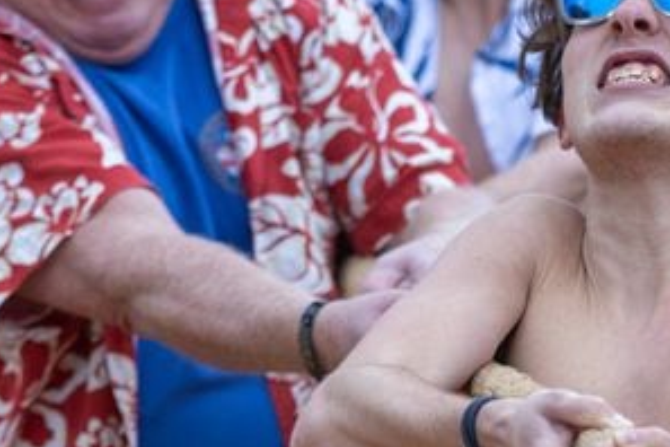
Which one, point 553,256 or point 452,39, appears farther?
point 452,39

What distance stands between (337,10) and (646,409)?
1434mm

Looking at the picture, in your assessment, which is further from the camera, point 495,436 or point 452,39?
point 452,39

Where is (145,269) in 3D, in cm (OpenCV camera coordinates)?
(-21, 5, 761)

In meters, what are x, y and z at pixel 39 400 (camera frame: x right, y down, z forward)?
(-0.35, 0.21, 7.97)

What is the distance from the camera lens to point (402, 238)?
820cm

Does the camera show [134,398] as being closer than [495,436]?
No

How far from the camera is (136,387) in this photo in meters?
7.98

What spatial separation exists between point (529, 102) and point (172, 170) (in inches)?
44.0

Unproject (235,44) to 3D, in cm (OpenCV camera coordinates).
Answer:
(-12, -22, 824)

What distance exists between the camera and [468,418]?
6703 mm

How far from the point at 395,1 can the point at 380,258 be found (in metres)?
1.59

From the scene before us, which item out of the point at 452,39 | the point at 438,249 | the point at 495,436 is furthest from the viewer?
the point at 452,39

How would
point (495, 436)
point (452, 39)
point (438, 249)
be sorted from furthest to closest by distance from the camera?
point (452, 39) → point (438, 249) → point (495, 436)

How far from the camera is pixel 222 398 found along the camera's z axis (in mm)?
8096

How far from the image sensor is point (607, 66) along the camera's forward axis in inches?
282

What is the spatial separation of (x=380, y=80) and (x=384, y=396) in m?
1.46

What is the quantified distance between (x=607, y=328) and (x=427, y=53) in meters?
2.29

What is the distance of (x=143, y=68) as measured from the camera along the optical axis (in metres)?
8.22

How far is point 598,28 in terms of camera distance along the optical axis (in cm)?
723

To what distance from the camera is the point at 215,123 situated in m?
8.18

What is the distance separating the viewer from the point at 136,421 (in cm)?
796

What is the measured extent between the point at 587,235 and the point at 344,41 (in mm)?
1030
